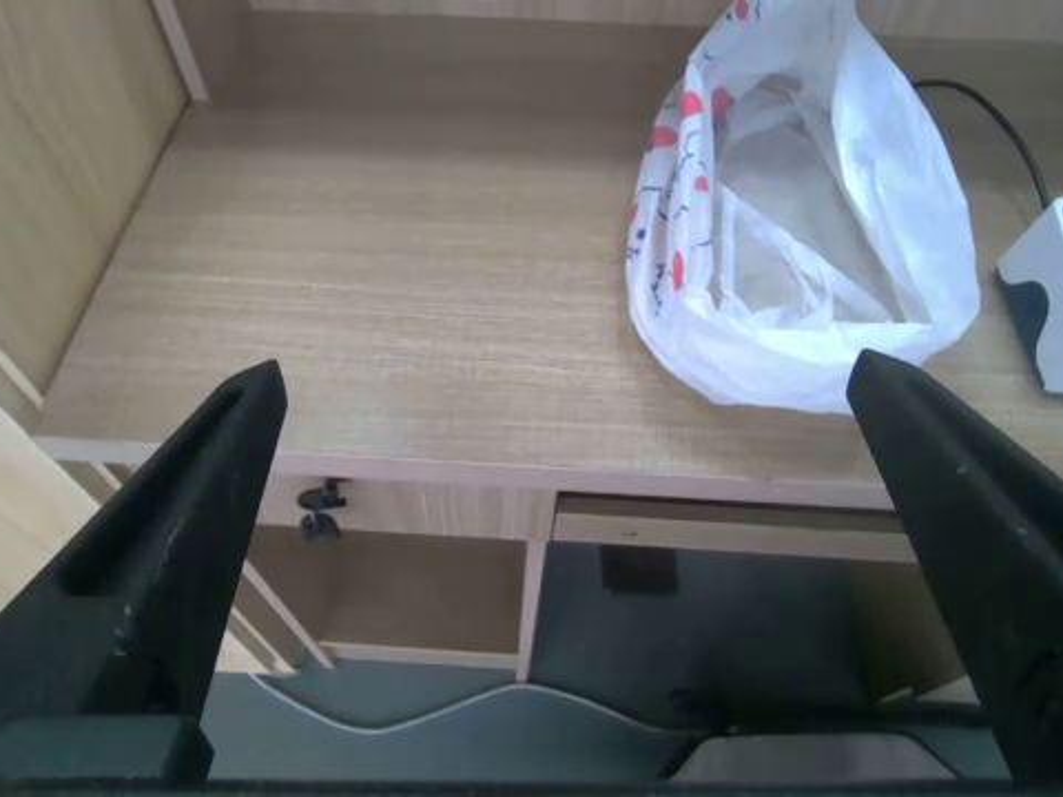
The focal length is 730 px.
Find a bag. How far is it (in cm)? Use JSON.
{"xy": [796, 211], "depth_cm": 52.2}
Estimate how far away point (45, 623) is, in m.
0.075
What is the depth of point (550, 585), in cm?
112.1
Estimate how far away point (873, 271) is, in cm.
48.4
